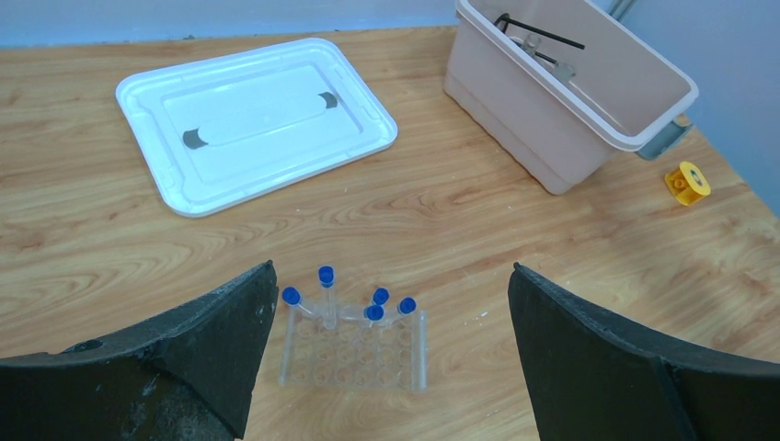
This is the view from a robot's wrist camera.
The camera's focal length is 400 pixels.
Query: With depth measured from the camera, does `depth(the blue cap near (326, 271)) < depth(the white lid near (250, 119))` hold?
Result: yes
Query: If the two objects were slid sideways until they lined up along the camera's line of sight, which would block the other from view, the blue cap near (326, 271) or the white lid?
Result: the blue cap
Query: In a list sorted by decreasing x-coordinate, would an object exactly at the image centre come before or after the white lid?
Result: before
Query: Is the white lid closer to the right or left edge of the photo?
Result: left
